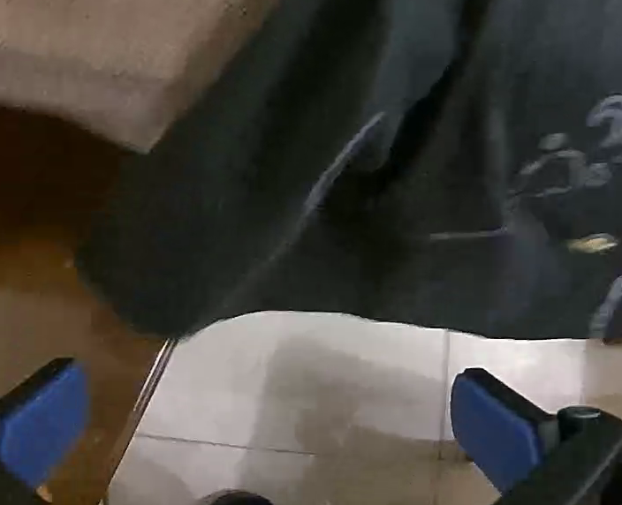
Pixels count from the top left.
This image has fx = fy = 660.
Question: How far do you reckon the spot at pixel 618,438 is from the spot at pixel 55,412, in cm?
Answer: I'd say 10.5 centimeters.

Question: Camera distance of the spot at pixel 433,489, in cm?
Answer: That's 93.2 centimeters.

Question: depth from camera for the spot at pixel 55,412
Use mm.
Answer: Roughly 127 millimeters from the viewpoint.

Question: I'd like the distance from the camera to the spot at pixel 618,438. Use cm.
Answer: Depth: 9.1 centimeters.

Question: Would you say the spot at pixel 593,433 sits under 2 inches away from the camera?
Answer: nope

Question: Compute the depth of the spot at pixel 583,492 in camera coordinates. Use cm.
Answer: Its depth is about 7.8 centimeters.

